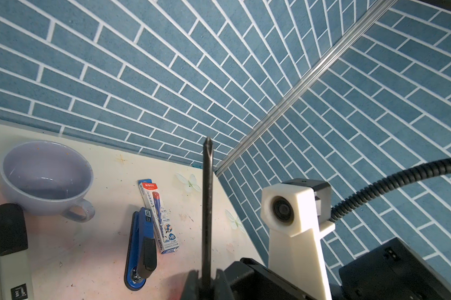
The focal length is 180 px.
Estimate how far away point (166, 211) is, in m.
0.490
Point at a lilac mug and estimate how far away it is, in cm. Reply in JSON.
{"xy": [46, 173], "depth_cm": 33.4}
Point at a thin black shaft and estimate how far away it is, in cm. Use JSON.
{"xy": [209, 255], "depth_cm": 8.6}
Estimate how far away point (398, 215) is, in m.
0.506
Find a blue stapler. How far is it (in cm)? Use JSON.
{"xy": [142, 258], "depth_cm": 32.0}
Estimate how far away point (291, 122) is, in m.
0.728
